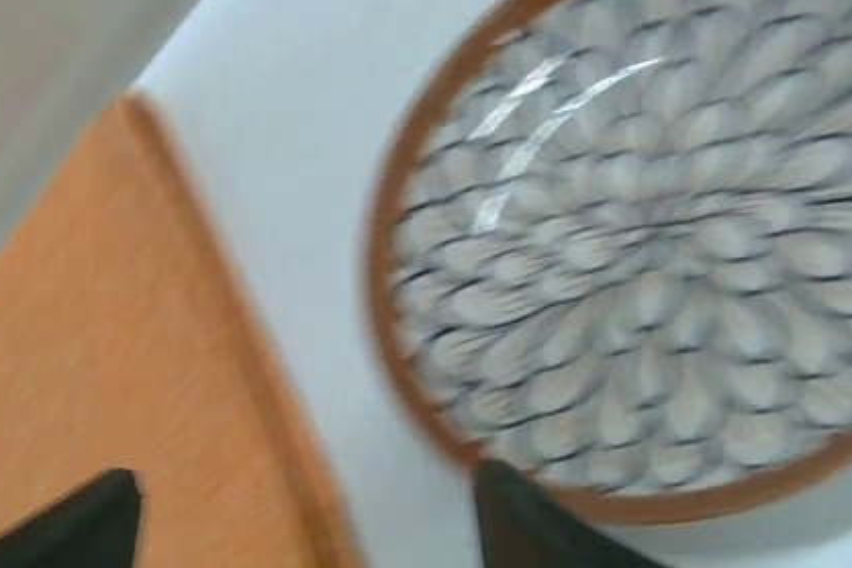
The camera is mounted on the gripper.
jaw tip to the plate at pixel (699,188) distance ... 19.8 cm
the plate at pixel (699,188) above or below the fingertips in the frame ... above
